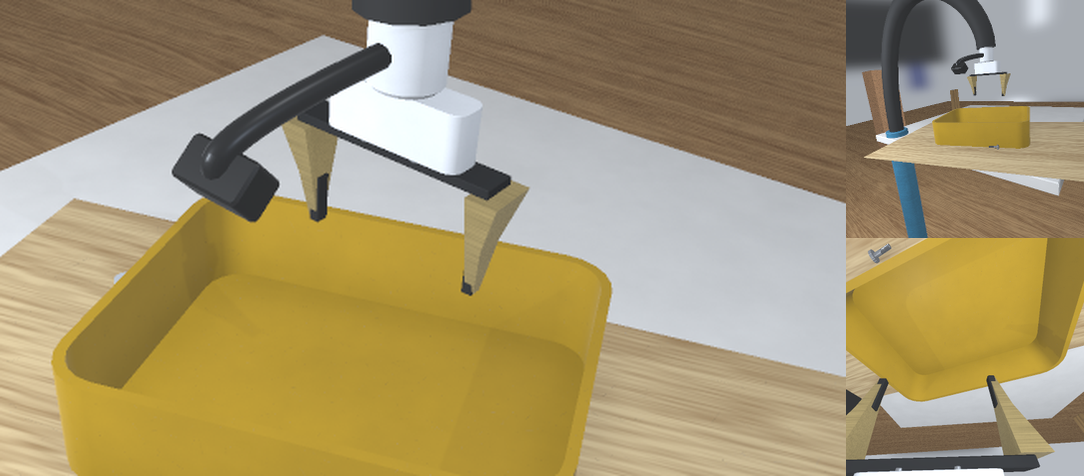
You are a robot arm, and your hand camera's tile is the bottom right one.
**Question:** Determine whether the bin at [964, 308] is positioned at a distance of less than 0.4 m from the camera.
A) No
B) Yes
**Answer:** B

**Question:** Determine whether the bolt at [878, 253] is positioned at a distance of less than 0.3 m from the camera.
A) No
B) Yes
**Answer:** B

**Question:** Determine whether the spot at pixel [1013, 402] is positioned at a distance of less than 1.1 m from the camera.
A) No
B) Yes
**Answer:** B

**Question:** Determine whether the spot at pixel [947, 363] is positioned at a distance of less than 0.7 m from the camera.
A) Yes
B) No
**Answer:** A

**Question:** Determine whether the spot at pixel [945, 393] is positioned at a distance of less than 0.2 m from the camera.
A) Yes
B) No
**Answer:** B

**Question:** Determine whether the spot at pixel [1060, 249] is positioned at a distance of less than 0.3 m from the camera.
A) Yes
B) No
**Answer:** A

